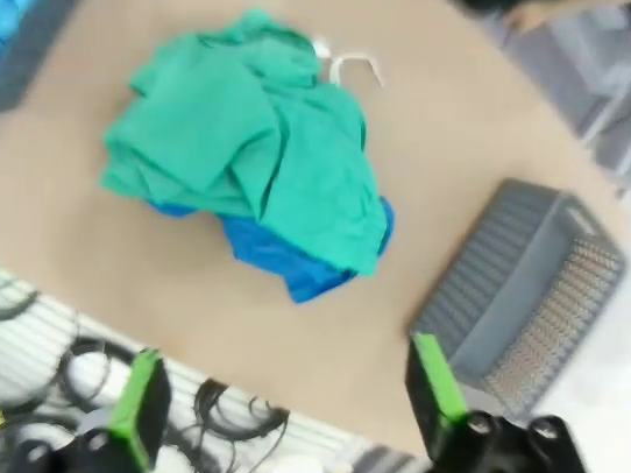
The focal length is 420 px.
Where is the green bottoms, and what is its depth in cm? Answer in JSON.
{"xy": [253, 160], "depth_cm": 37.8}
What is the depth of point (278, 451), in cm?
81.7
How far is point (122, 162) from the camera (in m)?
0.359
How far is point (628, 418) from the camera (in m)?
1.191
